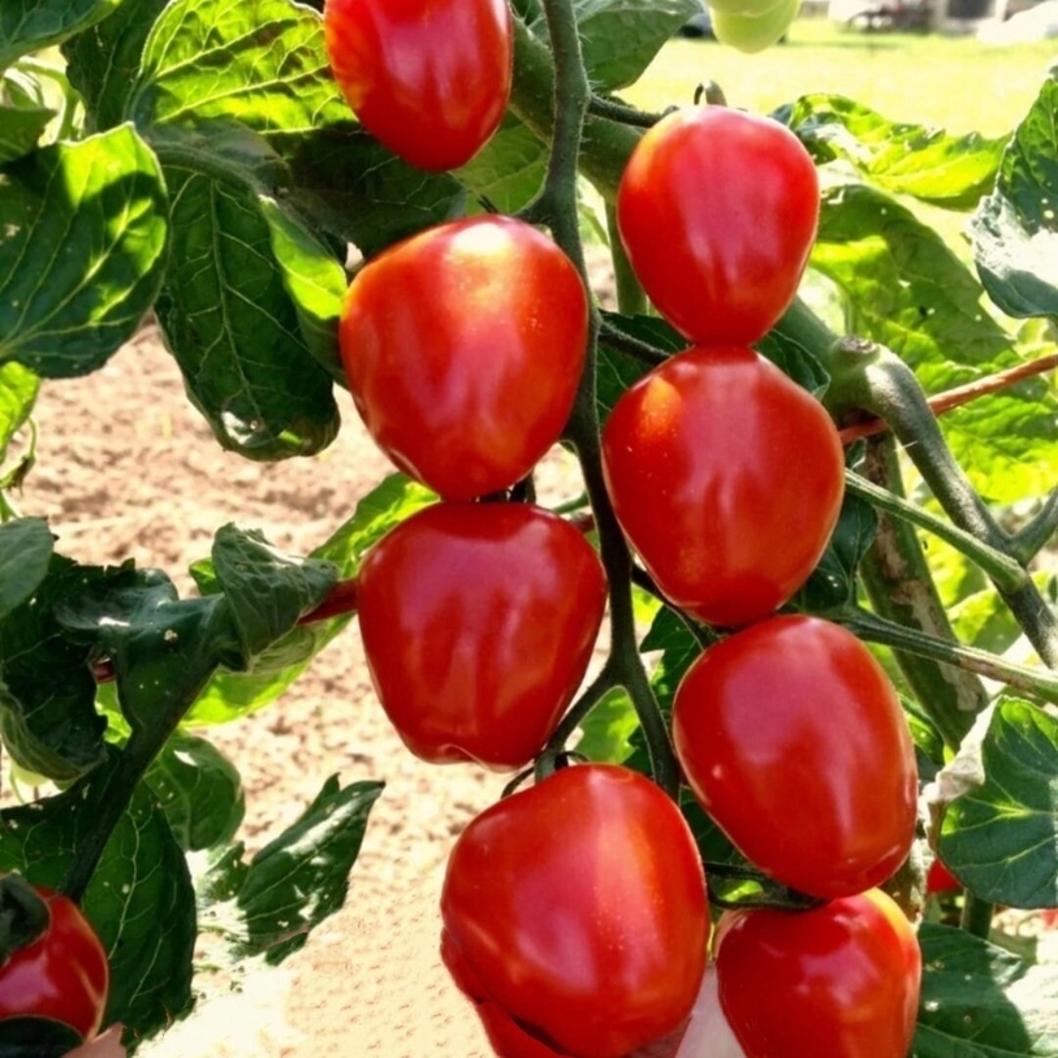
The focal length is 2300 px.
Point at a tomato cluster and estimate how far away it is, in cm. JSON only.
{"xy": [536, 586], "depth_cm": 40.3}
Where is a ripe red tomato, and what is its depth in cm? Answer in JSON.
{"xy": [467, 352], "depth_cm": 39.6}
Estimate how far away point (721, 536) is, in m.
0.403
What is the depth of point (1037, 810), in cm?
46.4
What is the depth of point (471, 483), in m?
0.402
